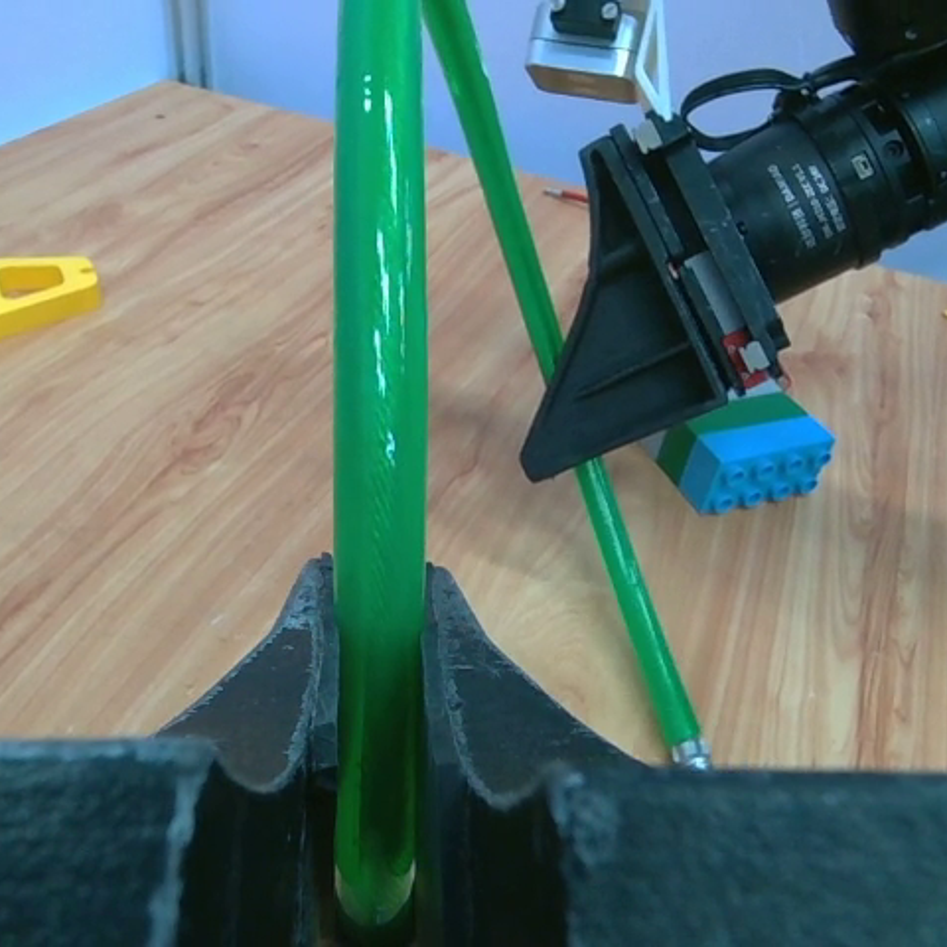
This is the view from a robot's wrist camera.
the blue block grasp width	4 centimeters
longest side of the blue block	7 centimeters
the blue block z distance from camera	38 centimeters
